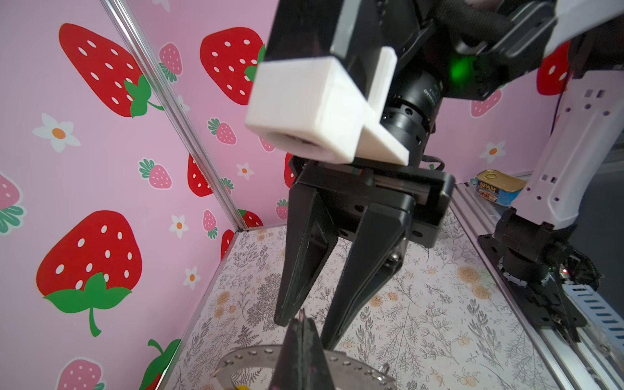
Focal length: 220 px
What's the range from the camera to the SPAM tin at (500, 188), in cm? Digits only.
Answer: 55.9
What's the camera depth reading for the point at (529, 45), in cm? Digits only.
Answer: 14.2
Camera distance of the point at (370, 331), in cm? Digits only.
Answer: 44.1
Is it more than 100 cm from the camera to the point at (194, 312)?
Answer: no
What's the range from the camera to the point at (540, 263), in cm? Digits only.
Answer: 36.3
From where this photo was taken, how far away is the point at (153, 308), in cm? Digits only.
Answer: 52.9
Answer this for the image: the point at (249, 67) closer to the camera than the point at (57, 356)?
Answer: no
